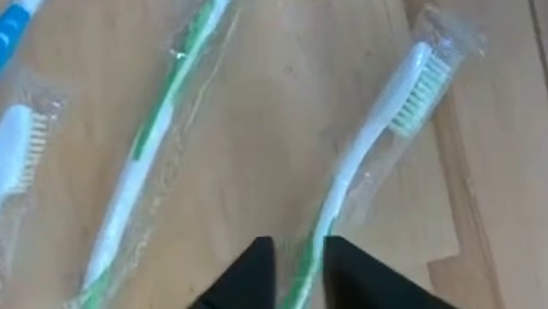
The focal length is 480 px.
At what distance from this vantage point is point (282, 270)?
0.17m

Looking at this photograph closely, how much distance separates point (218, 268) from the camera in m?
0.17

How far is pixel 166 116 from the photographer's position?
0.17 m

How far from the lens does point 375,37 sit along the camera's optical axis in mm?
172

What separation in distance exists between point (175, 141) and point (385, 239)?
84 mm

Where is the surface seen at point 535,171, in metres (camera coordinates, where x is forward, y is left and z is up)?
(0.174, -0.095, -0.006)

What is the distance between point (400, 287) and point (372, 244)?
0.10m

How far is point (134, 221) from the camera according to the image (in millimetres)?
170

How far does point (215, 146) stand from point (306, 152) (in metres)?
0.03

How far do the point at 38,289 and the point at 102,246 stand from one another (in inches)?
1.17

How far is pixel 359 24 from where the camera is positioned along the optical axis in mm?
172

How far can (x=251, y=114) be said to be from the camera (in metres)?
0.17

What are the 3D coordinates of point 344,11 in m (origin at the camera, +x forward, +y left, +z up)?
(0.171, -0.025, 0.050)

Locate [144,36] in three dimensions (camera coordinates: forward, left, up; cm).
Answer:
(16.9, 4.6, 4.2)

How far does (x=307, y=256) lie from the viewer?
0.17 m

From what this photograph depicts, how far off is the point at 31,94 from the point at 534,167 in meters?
0.18

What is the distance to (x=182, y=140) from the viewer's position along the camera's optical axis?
17.1cm

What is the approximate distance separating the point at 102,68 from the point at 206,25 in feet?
0.13
